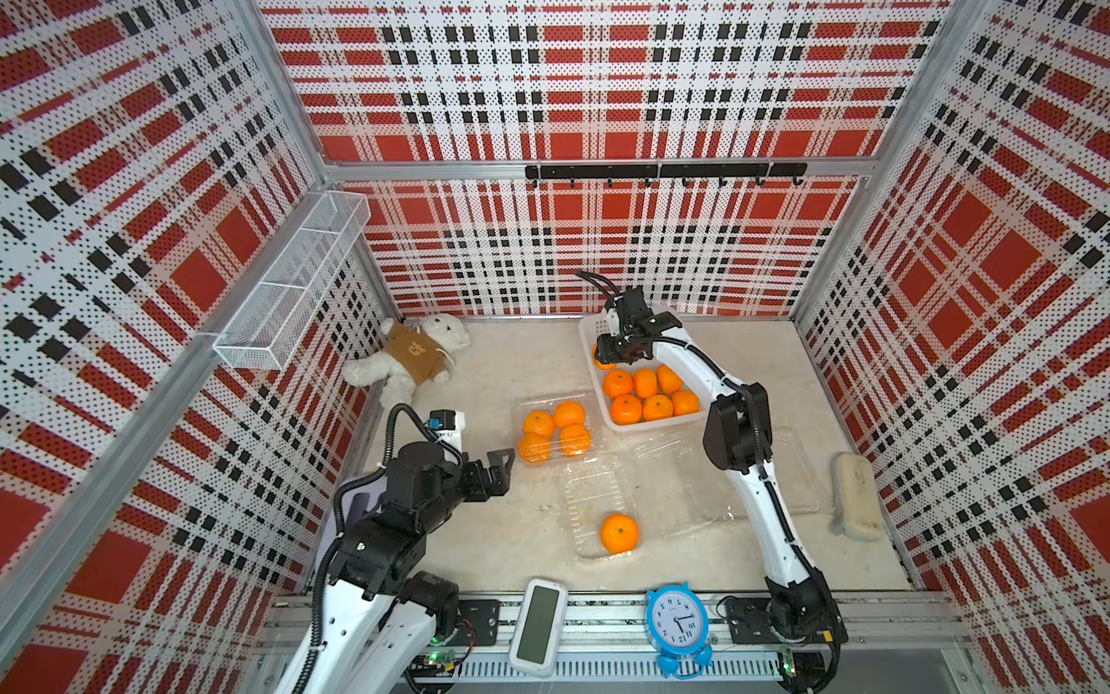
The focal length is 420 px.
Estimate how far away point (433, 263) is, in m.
1.132
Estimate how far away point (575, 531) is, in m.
0.853
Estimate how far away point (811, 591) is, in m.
0.652
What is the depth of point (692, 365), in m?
0.705
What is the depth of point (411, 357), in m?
1.050
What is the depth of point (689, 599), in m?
0.750
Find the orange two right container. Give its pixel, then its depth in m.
(625, 409), 0.975 m
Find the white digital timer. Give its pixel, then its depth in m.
(541, 615), 0.719 m
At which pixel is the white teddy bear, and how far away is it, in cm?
(411, 354), 105.2 cm
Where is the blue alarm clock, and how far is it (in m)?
(676, 617), 0.729 m
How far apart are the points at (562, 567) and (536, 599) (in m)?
0.090
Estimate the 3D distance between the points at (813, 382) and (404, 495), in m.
1.001
